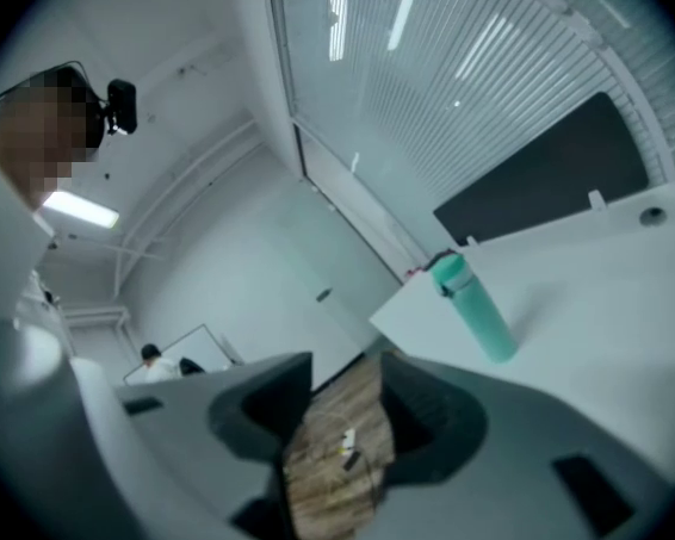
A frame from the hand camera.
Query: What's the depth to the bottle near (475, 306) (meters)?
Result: As far as I can tell, the bottle near (475, 306) is 0.24 m from the camera.
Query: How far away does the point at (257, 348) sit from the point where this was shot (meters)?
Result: Along the camera's viewing axis, the point at (257, 348) is 2.32 m out.
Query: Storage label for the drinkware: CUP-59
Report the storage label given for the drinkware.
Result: The storage label for the drinkware is CUP-59.
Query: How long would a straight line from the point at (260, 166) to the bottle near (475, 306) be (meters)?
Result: Straight-line distance, the point at (260, 166) to the bottle near (475, 306): 3.25 m.
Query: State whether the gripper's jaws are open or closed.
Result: Open
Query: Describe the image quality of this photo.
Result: The photo is somewhat soft and blurry, with wide-angle distortion and dark corners.
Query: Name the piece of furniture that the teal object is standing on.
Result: A white table
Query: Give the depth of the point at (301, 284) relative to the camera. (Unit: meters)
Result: As far as I can tell, the point at (301, 284) is 2.41 m from the camera.
